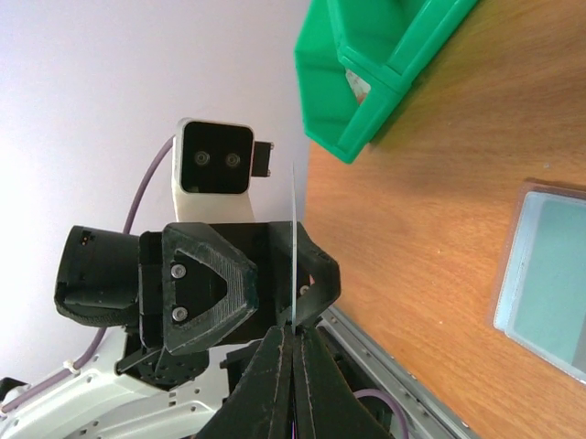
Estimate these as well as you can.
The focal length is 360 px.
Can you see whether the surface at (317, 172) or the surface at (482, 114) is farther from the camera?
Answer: The surface at (317, 172)
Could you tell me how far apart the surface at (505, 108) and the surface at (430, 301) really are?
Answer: 17.0 centimetres
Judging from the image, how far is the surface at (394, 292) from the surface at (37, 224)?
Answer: 59.2 centimetres
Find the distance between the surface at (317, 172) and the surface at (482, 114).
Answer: 34.9 centimetres
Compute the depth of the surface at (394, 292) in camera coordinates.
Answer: 37.9 centimetres
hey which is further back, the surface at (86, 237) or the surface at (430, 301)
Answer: The surface at (430, 301)
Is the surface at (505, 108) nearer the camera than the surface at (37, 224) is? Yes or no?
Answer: Yes
